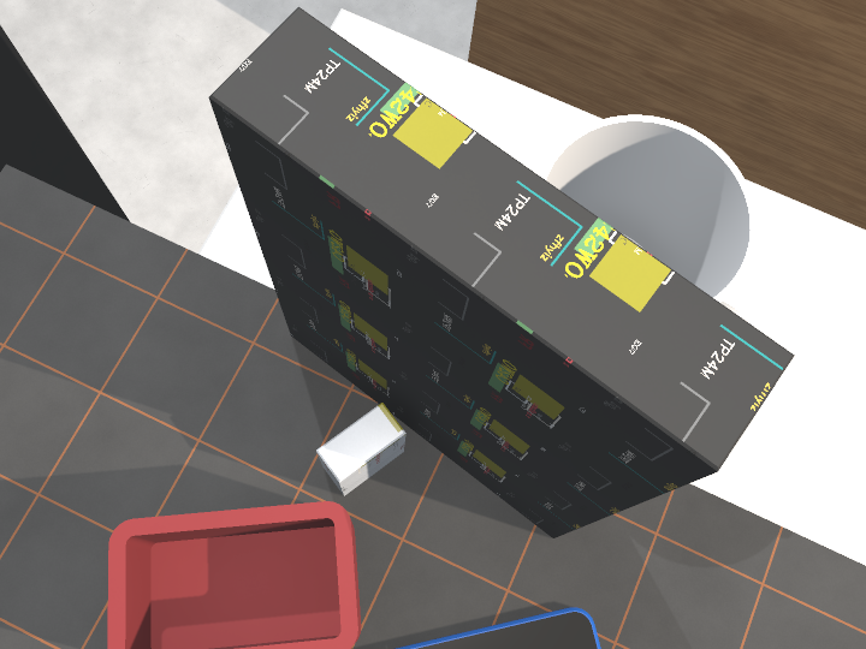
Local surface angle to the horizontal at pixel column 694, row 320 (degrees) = 0
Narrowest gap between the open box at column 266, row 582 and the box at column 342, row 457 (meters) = 0.009
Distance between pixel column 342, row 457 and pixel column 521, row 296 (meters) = 0.188
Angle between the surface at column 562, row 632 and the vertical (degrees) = 90
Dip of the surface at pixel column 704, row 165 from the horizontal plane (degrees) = 89
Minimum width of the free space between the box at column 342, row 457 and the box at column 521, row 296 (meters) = 0.007
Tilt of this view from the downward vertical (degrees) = 18
